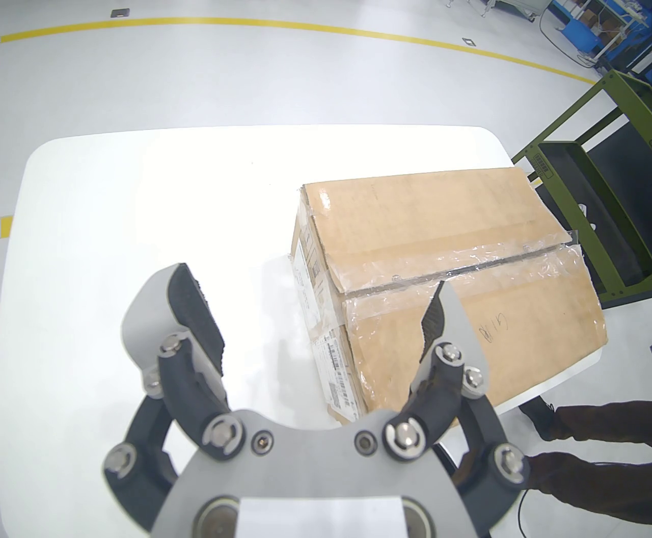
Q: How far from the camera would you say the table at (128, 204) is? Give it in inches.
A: 14.4 in or so.
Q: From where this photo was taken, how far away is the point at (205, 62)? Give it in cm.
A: 134.8 cm.
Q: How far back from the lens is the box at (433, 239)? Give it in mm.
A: Roughly 236 mm.
